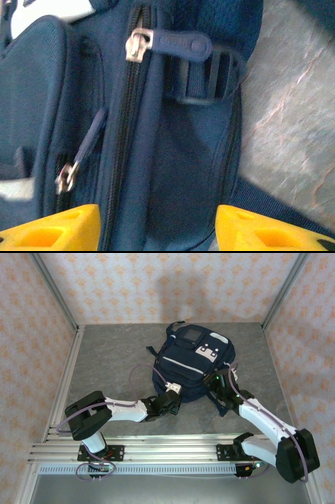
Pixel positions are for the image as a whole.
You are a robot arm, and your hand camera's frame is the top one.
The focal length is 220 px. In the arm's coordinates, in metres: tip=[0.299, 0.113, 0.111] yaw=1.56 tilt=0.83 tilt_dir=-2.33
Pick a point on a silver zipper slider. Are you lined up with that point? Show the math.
Silver zipper slider: pixel (139, 44)
Spot straight below the gripper: (229, 187)
Error right in the picture ~ -0.012 m
Error up in the picture ~ 0.079 m
Picture right, in the arm's axes = (cos(yaw), sin(yaw)) = (cos(1.56), sin(1.56)) = (0.011, 1.000)
Picture up, in the arm's axes = (-sin(yaw), cos(yaw)) = (-1.000, 0.011)
Move = error right * picture right + error up * picture up = -0.012 * (0.011, 1.000) + 0.079 * (-1.000, 0.011) = (-0.079, -0.011) m
Target = tip + move = (0.299, 0.113) + (-0.079, -0.011) = (0.220, 0.102) m
Length of the move = sqrt((-0.079)**2 + (-0.011)**2) = 0.080 m
Lined up (within 0.02 m)? 0.080 >= 0.02, so no
